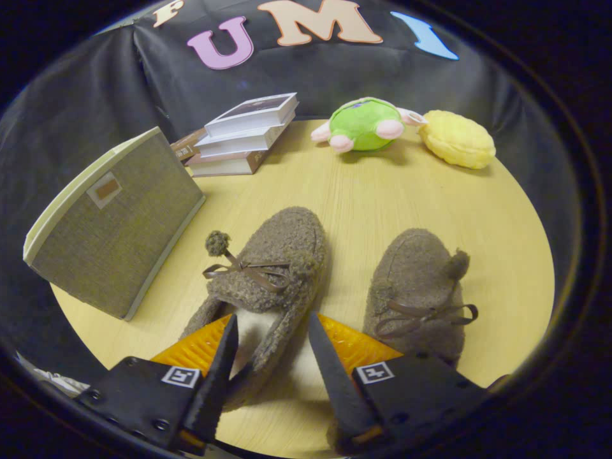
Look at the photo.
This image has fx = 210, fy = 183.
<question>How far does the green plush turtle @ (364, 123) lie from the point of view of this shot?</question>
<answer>The green plush turtle @ (364, 123) is at a depth of 310mm.</answer>
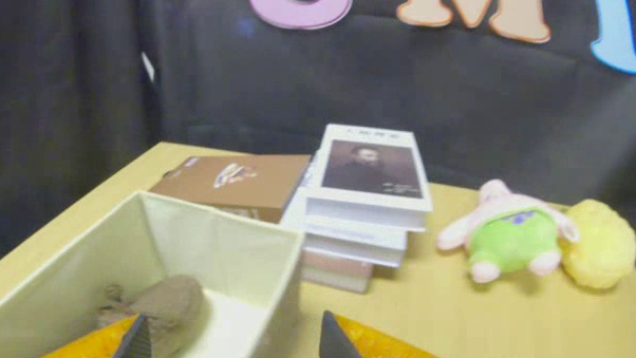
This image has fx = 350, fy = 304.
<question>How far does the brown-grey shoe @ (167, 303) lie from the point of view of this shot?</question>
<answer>The brown-grey shoe @ (167, 303) is at a depth of 323mm.</answer>
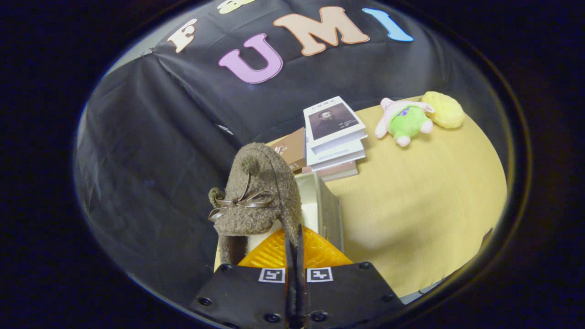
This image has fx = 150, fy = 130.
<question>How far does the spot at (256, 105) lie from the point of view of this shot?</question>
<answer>The spot at (256, 105) is at a depth of 778mm.</answer>
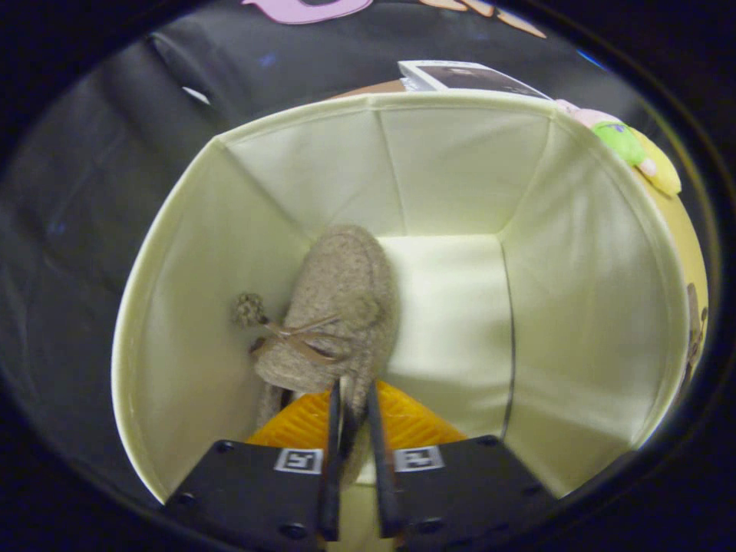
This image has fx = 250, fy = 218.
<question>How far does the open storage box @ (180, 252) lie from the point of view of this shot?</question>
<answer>The open storage box @ (180, 252) is at a depth of 105mm.</answer>
